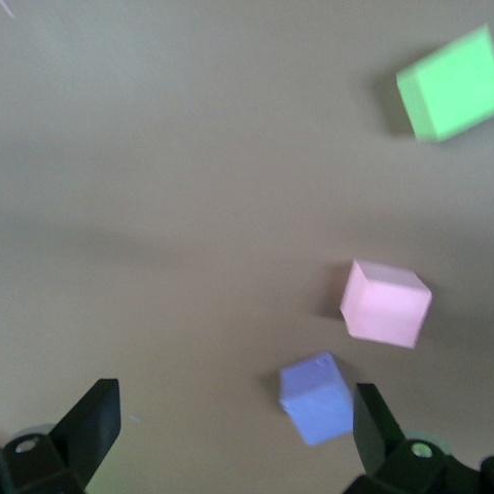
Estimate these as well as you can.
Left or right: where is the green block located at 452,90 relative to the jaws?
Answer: Right
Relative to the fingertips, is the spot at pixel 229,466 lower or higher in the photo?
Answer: Lower
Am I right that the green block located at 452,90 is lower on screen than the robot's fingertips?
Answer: No
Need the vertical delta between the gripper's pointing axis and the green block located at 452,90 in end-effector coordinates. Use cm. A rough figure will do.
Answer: Up: 18 cm
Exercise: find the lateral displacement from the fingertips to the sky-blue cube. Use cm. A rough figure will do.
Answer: Right: 6 cm
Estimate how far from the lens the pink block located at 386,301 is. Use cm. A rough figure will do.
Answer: 37 cm
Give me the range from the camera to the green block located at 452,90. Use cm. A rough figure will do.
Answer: 32 cm
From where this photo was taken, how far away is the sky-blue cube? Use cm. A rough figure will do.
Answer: 41 cm
